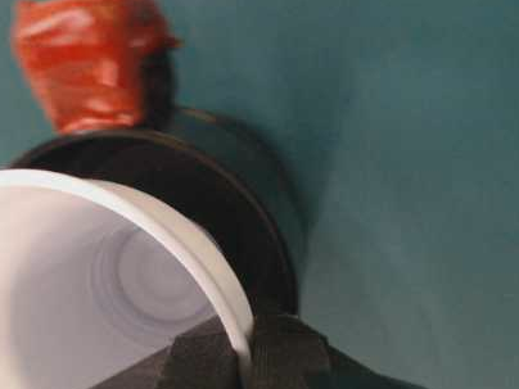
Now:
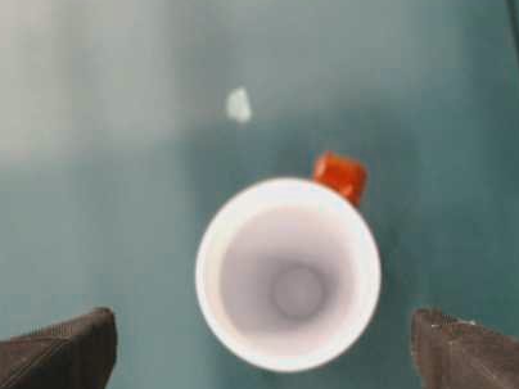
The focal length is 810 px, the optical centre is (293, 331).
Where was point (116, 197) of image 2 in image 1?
out of view
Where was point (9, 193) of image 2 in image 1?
out of view
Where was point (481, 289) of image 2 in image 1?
out of view
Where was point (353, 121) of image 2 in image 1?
out of view
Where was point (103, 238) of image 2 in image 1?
out of view
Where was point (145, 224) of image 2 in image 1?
out of view
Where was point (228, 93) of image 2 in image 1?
out of view
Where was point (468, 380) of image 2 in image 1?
on the gripper
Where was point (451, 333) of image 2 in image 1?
on the gripper
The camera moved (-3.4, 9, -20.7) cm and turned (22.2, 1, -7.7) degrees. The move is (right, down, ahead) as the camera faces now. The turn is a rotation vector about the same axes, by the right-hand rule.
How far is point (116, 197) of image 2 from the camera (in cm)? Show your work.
Match in image 1: out of view, so can't triangulate
Depth ≈ 43.7 cm
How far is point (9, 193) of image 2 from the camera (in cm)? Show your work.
Match in image 1: out of view, so can't triangulate
Depth ≈ 44.1 cm
